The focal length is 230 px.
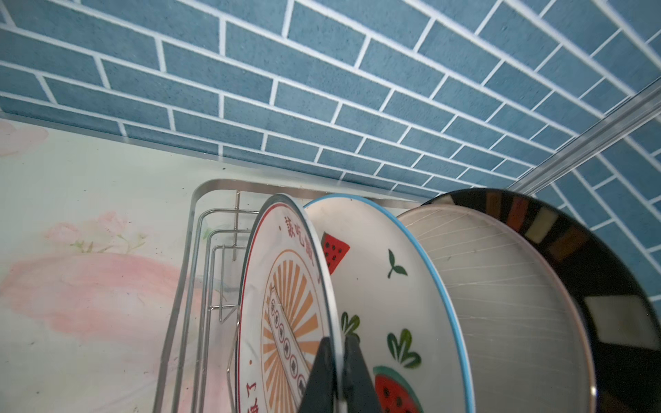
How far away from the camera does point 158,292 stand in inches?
9.49

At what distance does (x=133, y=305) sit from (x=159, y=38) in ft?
0.87

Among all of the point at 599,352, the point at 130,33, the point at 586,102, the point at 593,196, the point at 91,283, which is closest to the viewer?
the point at 599,352

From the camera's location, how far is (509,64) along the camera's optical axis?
1.058 feet

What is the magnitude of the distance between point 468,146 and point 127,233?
1.755 feet

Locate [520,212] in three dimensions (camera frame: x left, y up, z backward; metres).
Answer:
(-0.147, 0.003, -0.186)

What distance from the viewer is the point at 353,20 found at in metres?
0.26

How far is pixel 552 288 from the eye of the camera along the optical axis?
145 millimetres

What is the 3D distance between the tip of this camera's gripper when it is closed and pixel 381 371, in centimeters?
6.0

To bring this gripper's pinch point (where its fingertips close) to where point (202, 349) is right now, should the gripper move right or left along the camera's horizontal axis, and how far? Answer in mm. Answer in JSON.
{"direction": "left", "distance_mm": 132}

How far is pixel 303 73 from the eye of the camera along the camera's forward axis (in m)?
0.30

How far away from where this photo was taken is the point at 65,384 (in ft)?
0.61

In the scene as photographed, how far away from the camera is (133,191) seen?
0.932 feet

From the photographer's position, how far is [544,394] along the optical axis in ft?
0.47

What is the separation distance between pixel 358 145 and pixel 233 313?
0.998 feet

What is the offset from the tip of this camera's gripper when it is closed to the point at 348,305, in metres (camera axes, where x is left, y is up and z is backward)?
(-0.010, -0.008, -0.069)

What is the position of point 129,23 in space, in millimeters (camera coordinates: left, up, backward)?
(213, 187, -240)

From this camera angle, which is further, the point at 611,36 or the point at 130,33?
the point at 611,36

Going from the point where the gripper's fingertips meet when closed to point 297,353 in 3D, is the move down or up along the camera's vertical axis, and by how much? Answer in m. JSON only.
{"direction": "down", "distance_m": 0.025}

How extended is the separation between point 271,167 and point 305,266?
0.30 metres

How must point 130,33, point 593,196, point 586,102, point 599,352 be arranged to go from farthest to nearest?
point 593,196, point 586,102, point 130,33, point 599,352

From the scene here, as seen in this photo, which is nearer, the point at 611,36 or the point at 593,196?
the point at 611,36

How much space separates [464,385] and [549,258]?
137mm

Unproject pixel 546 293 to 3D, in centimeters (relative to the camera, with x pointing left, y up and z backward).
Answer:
(-13.4, -4.5, -14.7)

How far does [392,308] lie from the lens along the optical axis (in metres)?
0.14

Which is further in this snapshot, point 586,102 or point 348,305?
point 586,102

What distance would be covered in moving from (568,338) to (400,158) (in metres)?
0.35
